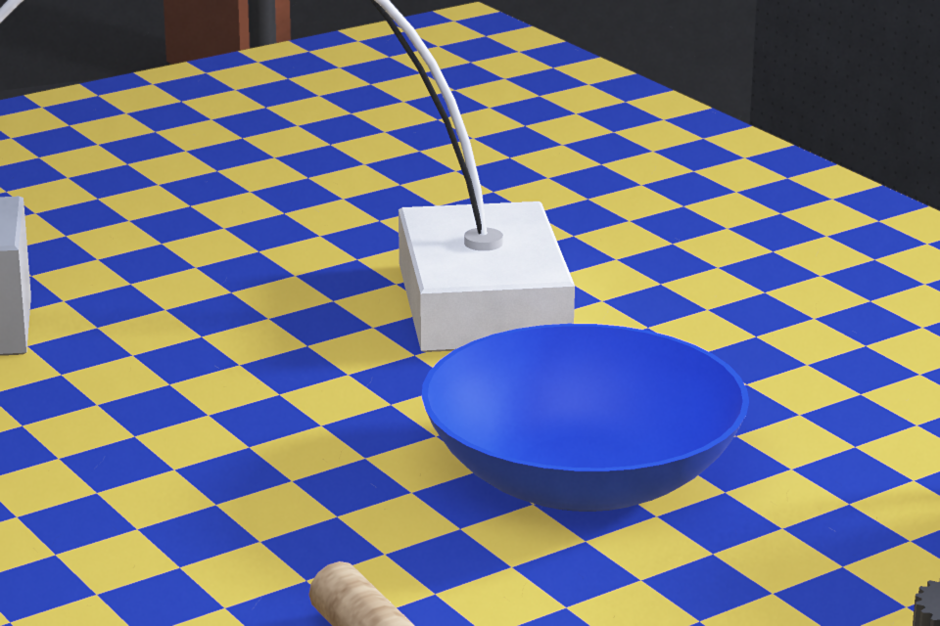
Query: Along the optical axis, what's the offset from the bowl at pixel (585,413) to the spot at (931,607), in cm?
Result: approximately -19 cm
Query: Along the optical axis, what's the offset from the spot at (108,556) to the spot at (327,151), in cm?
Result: approximately 46 cm
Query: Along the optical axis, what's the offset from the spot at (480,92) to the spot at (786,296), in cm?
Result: approximately -30 cm
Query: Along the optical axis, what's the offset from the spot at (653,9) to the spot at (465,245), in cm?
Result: approximately -286 cm
